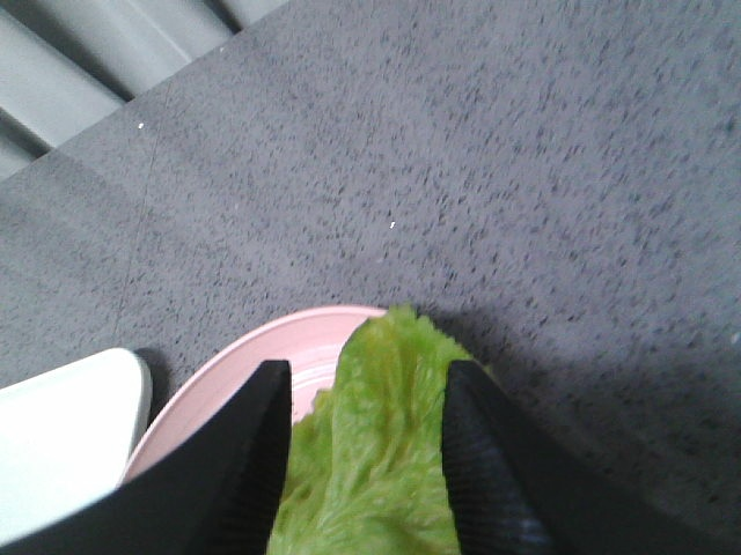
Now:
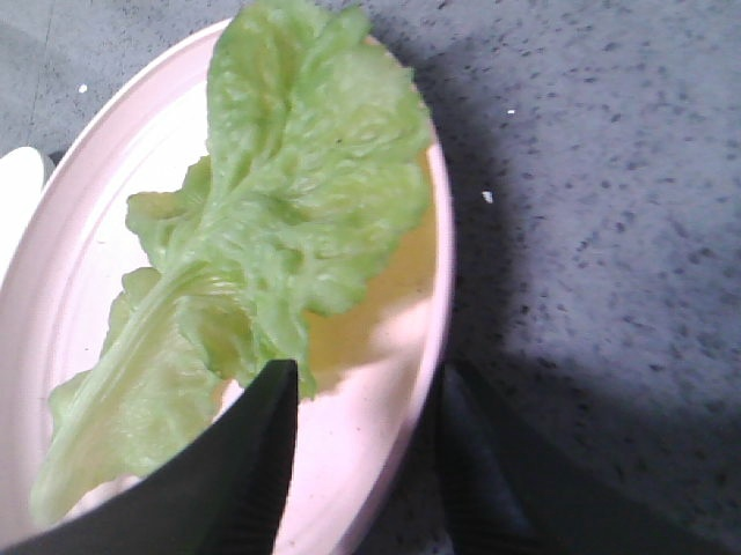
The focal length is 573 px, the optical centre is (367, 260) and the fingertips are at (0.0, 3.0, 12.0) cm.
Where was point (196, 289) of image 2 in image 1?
out of view
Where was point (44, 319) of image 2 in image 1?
out of view
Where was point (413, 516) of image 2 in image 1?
out of view
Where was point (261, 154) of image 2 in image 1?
[380, 463]
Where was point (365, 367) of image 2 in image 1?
out of view
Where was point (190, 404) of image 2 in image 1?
out of view
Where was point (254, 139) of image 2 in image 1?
[376, 448]
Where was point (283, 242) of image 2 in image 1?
out of view
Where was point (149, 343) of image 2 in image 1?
out of view
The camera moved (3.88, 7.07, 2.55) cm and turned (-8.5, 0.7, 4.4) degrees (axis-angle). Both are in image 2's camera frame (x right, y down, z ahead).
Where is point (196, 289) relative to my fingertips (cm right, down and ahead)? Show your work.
Same point in image 1: out of view, so can't triangulate
Depth ≈ 17.2 cm
Right of the camera = (x − centre x) × depth ÷ focal length = (196 − 367) × 17.2 ÷ 573 = -5.1 cm
Down from the camera = (y − centre y) × depth ÷ focal length = (289 − 260) × 17.2 ÷ 573 = 0.9 cm
From the fingertips = (right, down, depth) − fingertips = (-5.1, 0.9, 17.2) − (0.0, 3.0, 12.0) = (-5.1, -2.1, 5.2) cm
Between the fingers? no
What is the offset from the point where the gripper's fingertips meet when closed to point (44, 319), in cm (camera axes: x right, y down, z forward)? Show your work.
Same point in image 1: out of view, so can't triangulate
Depth ≈ 22.7 cm
Right of the camera = (x − centre x) × depth ÷ focal length = (44 − 367) × 22.7 ÷ 573 = -12.8 cm
Down from the camera = (y − centre y) × depth ÷ focal length = (319 − 260) × 22.7 ÷ 573 = 2.3 cm
From the fingertips = (right, down, depth) − fingertips = (-12.8, 2.3, 22.7) − (0.0, 3.0, 12.0) = (-12.8, -0.7, 10.7) cm
Between the fingers? no
